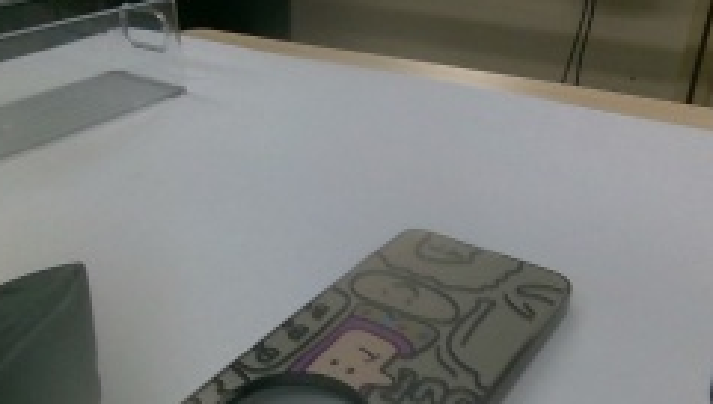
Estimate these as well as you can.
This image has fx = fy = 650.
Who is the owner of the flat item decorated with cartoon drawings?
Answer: The photo cannot show that.
Less than 140 millimeters from the camera: is that where the spot at 360,346 is?
Answer: no
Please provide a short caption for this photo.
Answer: Cartoon-decorated item on a white tabletop
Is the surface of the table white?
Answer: Yes, the surface of the table is white.
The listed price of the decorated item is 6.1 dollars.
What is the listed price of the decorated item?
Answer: The listed price of the decorated item is 6.1 dollars.
Please tell me the depth of the spot at 622,158 as seen from the camera.
Answer: approx. 381 millimeters
Can you tell if the spot at 141,69 is closer to the camera than the case @ 417,319?
Answer: no
